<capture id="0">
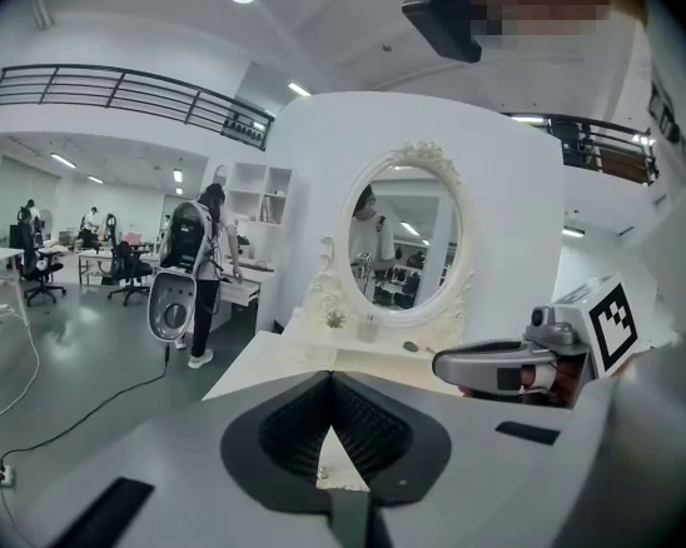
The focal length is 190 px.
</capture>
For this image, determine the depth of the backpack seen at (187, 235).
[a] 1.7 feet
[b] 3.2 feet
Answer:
b
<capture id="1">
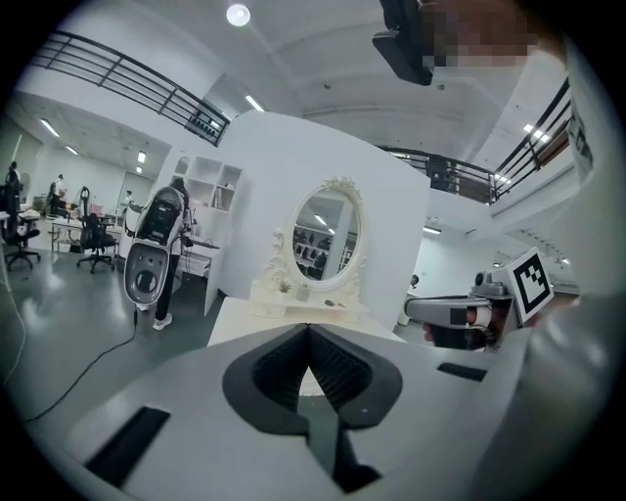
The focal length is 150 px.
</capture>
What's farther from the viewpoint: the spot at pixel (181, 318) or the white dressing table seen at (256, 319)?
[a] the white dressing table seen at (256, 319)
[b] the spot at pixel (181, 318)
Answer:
b
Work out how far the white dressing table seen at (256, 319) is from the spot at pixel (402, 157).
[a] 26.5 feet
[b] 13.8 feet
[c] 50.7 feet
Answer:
b
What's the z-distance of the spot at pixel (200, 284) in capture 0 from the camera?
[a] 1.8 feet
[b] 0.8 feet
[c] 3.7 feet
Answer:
c
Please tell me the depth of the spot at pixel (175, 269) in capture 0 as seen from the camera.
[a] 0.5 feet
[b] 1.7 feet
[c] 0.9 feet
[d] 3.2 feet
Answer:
d
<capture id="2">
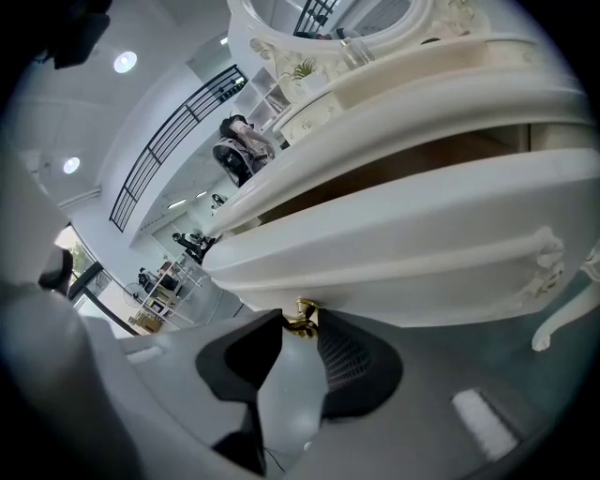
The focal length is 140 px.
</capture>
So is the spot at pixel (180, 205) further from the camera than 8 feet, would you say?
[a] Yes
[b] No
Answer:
a
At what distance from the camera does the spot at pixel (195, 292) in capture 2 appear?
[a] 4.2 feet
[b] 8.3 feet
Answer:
b
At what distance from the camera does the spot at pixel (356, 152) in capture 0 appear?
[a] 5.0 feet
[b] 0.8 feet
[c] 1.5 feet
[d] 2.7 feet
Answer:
a
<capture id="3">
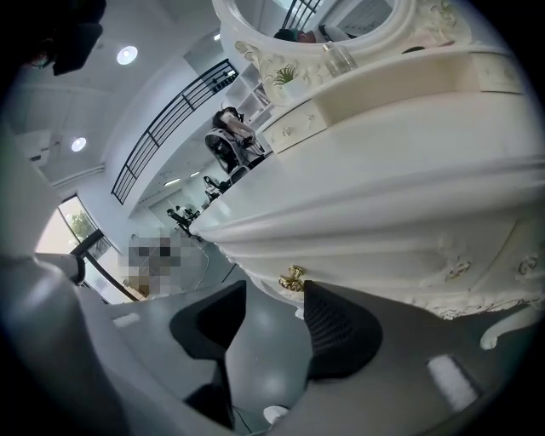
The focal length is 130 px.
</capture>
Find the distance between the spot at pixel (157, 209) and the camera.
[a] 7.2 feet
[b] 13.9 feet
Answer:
b
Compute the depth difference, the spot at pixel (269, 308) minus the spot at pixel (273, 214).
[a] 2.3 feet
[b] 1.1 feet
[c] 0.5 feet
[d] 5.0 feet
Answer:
a
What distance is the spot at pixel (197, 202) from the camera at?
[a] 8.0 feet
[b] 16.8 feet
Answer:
b
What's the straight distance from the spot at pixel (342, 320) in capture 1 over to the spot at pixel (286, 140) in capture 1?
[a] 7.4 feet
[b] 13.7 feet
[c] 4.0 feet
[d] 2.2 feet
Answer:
a
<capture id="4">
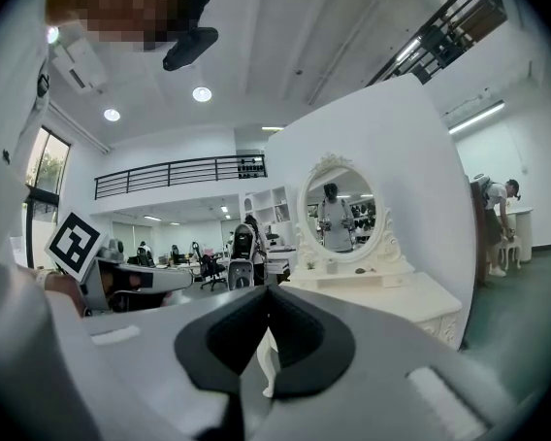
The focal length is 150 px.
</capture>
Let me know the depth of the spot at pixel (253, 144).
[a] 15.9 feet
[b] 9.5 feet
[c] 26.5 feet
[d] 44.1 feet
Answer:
a
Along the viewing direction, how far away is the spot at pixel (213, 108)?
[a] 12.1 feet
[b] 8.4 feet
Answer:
a
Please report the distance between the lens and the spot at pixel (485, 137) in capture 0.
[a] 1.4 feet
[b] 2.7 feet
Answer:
b
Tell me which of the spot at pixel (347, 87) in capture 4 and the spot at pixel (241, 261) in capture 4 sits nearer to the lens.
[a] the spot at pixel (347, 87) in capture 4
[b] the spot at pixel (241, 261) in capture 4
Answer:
b
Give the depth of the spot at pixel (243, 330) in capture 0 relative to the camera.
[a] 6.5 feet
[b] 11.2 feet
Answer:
a
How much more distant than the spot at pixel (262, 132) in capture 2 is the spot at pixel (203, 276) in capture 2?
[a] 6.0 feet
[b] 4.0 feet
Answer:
b
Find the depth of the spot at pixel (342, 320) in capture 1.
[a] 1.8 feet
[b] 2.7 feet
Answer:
b
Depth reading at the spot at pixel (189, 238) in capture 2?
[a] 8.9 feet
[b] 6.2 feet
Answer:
a
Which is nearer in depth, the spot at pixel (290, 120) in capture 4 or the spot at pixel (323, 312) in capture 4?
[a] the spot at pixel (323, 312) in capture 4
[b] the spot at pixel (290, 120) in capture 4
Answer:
a
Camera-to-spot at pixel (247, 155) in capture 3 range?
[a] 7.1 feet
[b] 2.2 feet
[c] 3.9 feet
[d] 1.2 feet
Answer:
c
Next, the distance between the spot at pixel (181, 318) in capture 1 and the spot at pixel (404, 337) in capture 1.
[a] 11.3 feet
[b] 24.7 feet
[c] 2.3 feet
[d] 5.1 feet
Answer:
a
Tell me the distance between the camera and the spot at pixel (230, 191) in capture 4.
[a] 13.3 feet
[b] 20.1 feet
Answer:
a
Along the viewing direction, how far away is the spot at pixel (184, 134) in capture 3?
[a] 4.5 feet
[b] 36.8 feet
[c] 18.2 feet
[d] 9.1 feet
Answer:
d
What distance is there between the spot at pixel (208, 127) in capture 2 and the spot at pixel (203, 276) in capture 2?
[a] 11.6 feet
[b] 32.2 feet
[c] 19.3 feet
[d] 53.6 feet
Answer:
a
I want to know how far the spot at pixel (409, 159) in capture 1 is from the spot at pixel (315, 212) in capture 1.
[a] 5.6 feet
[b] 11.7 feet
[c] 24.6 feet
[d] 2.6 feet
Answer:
b
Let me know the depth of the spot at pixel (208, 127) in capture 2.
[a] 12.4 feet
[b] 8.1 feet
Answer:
b
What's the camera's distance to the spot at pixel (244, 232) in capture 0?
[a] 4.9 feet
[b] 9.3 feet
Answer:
b
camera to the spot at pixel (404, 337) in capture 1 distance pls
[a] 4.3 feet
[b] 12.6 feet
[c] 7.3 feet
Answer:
c
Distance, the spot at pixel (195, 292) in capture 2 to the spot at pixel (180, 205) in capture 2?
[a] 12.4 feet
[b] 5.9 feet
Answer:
a
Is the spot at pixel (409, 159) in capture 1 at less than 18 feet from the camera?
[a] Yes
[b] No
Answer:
a
